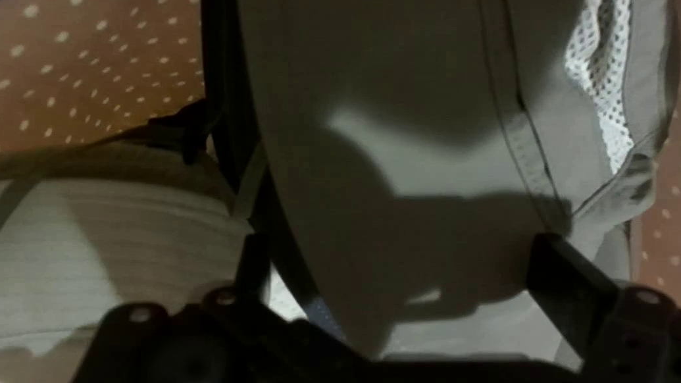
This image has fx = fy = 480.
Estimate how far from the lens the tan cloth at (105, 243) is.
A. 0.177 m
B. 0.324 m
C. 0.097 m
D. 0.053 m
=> A. 0.177 m
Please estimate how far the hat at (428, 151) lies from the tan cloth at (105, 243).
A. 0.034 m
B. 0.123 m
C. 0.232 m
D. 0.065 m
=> B. 0.123 m
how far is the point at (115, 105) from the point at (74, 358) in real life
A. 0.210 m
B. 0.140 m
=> B. 0.140 m
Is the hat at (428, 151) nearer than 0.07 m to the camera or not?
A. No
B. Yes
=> A. No
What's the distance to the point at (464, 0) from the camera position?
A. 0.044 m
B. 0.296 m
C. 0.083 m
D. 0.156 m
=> D. 0.156 m
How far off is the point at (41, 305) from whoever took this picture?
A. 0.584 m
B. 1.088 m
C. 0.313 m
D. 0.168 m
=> D. 0.168 m
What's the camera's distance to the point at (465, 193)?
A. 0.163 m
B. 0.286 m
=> A. 0.163 m
